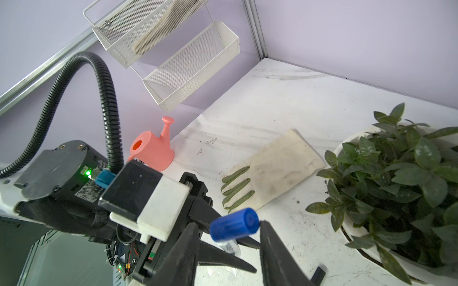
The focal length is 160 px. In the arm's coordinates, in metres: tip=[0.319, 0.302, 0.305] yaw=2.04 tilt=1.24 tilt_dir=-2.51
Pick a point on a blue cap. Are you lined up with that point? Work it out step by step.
Blue cap: pixel (239, 224)
Where the gripper would land if lowered straight down: (290, 271)
Offset right in the image ≈ 0.009 m (measured parallel to the ground, though from here the point appears left of the landing spot)
Offset up in the image ≈ 0.001 m
Image right, in the arm's axes = (cos(yaw), sin(yaw)) = (cos(2.04), sin(2.04)) = (-0.452, 0.892)
Image up, in the arm's axes = (-sin(yaw), cos(yaw)) = (-0.892, -0.452)
Move = offset right × image right + offset up × image up = 0.009 × (-0.452, 0.892) + 0.001 × (-0.892, -0.452) = (-0.005, 0.008) m
Target = tip + move = (0.319, 0.302) + (-0.005, 0.008) = (0.314, 0.310) m
Length of the move = √((-0.005)² + 0.008²) = 0.009 m
Lined up (within 0.02 m)? 0.009 < 0.02, so yes
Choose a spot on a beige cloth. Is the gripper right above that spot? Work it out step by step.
Beige cloth: pixel (287, 161)
Where the gripper would land if lowered straight down: (290, 271)
Offset right in the image ≈ 0.046 m
Offset up in the image ≈ 0.200 m
Image right, in the arm's axes = (cos(yaw), sin(yaw)) = (cos(2.04), sin(2.04)) = (-0.452, 0.892)
Image up, in the arm's axes = (-sin(yaw), cos(yaw)) = (-0.892, -0.452)
Move = offset right × image right + offset up × image up = 0.046 × (-0.452, 0.892) + 0.200 × (-0.892, -0.452) = (-0.199, -0.049) m
Target = tip + move = (0.319, 0.302) + (-0.199, -0.049) = (0.120, 0.253) m
Length of the move = √((-0.199)² + (-0.049)²) = 0.205 m
Lined up (within 0.02 m)? 0.205 ≥ 0.02, so no
